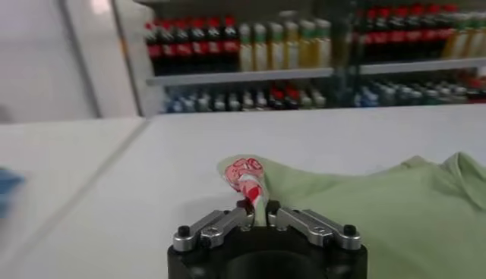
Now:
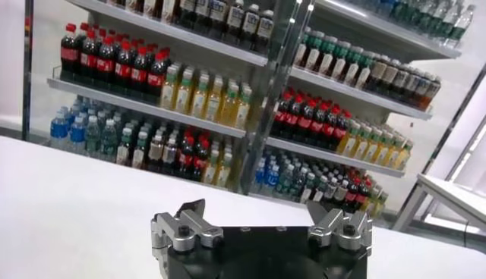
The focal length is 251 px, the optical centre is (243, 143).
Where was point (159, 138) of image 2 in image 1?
[249, 102]
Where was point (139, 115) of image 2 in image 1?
[223, 88]
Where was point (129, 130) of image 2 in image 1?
[221, 103]
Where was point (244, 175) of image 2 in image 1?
hidden
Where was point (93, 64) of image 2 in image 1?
[175, 51]
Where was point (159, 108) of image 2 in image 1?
[243, 72]
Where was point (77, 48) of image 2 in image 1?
[159, 42]
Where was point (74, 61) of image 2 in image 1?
[160, 55]
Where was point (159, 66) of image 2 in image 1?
[233, 30]
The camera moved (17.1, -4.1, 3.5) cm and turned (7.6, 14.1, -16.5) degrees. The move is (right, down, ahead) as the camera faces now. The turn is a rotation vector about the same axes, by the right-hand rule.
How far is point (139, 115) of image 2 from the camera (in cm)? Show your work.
In image 1: (223, 88)
Lens distortion: small
With the camera's turn undone = (223, 88) rotated by (-7.6, -14.1, 16.5) degrees = (173, 108)
Disparity in x = 173 - 139 = 34 px
Pixels from centre = 173 - 243 = -70 px
Depth = (focal length × move right - pixels from centre × move ahead) / disparity = (251 × 17.1 - (-70) × 3.5) / 34 = (4292.1 - (-245)) / 34 = 4537.1 / 34 = 133.4 cm
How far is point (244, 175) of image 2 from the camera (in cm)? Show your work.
In image 1: hidden, so can't triangulate
Depth ≈ 126.3 cm
